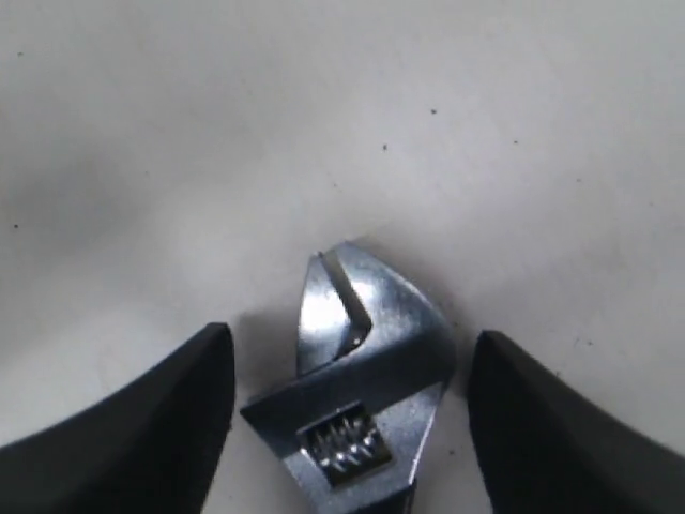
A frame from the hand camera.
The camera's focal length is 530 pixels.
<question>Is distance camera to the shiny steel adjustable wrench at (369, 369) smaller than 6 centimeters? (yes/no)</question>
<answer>no</answer>
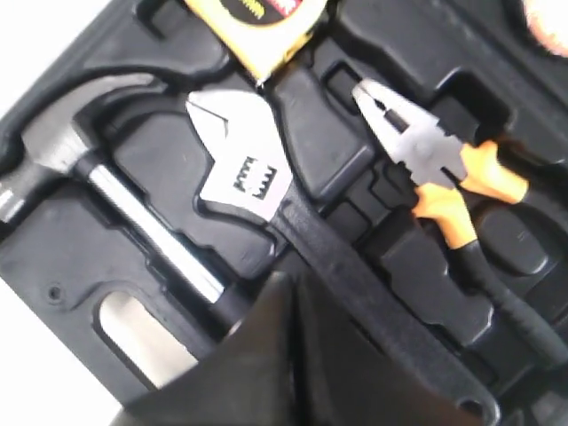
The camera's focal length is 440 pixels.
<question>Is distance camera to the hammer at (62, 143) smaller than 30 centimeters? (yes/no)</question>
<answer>yes</answer>
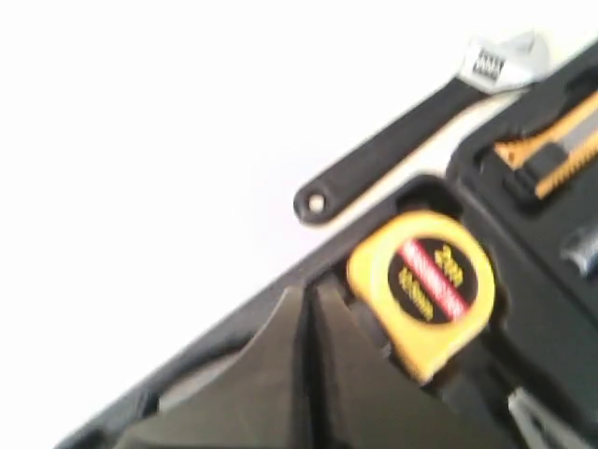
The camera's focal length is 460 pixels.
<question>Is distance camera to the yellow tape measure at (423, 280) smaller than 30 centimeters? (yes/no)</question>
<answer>yes</answer>
